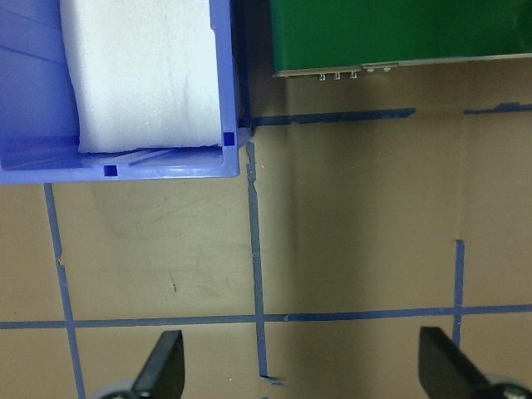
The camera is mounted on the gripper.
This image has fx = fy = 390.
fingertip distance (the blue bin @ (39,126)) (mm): 322
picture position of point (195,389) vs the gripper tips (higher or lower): lower
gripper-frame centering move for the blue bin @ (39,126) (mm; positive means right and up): -225, 103
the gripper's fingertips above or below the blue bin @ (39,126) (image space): below
